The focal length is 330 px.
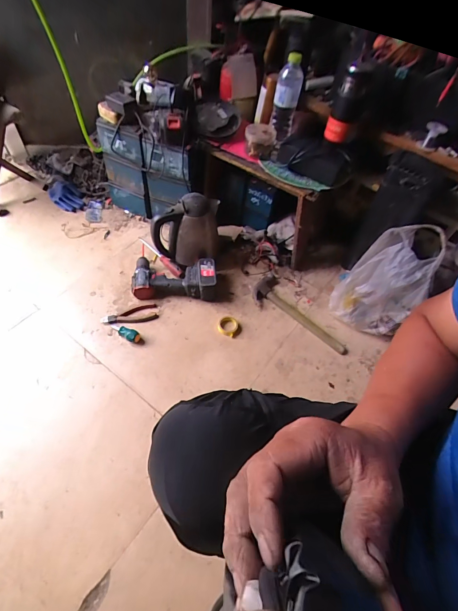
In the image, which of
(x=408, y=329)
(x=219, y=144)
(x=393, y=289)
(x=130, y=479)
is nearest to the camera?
(x=408, y=329)

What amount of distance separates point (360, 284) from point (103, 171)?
3.183 ft

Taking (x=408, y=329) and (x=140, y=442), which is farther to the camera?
(x=140, y=442)

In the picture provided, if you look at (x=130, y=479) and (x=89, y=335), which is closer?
(x=130, y=479)

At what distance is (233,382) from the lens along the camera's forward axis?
887mm

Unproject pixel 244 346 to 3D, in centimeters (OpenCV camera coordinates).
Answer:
(4.4, 11.4, 91.7)

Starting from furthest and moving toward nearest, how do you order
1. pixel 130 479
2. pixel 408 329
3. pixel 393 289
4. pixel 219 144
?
pixel 219 144, pixel 393 289, pixel 130 479, pixel 408 329

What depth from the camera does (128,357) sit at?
85.6 centimetres

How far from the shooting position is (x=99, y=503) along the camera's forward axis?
0.679 metres

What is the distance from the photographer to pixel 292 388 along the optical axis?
2.864ft

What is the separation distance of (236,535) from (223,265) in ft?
3.186

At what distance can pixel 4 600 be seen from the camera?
583 mm

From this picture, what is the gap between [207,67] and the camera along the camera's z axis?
1066 millimetres

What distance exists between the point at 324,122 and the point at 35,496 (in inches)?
50.35

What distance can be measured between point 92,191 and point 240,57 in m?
0.711

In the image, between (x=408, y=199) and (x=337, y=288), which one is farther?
(x=337, y=288)

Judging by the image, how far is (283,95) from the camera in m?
0.942

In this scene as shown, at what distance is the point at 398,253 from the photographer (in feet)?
2.768

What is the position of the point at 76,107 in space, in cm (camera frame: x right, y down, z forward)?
(-39.0, -50.7, 83.5)

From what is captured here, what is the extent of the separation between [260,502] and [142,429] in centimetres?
65.7

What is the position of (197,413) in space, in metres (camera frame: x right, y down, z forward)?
(-0.030, 0.103, 0.311)

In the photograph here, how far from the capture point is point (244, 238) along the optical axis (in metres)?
1.137

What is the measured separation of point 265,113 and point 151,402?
3.203ft
